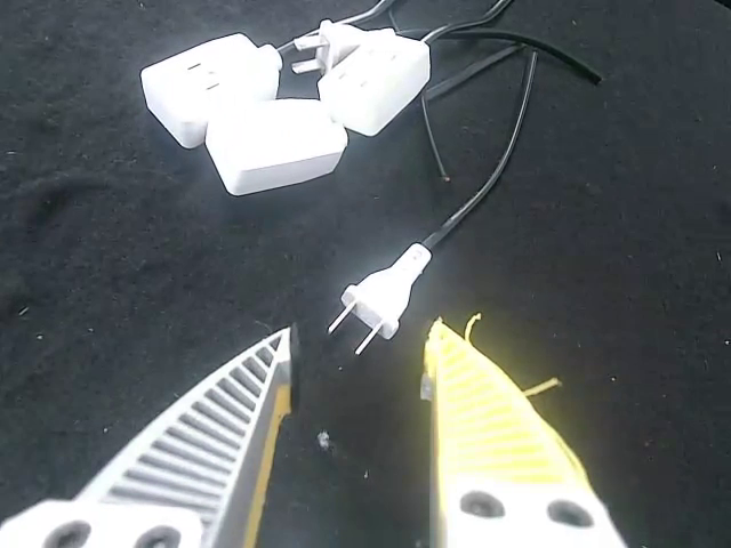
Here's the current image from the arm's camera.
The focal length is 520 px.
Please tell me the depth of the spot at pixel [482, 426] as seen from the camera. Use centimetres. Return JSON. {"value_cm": 9.6}
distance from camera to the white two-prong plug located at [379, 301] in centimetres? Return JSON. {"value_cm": 19.1}
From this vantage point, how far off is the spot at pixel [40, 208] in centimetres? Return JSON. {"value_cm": 19.5}
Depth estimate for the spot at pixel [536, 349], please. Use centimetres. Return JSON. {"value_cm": 20.9}
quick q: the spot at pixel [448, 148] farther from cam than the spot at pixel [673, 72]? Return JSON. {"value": false}
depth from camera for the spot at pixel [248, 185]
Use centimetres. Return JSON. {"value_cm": 20.0}
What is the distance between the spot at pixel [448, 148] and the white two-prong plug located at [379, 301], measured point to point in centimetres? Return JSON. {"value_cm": 9.4}
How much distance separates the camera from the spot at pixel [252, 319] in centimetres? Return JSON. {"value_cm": 19.2}
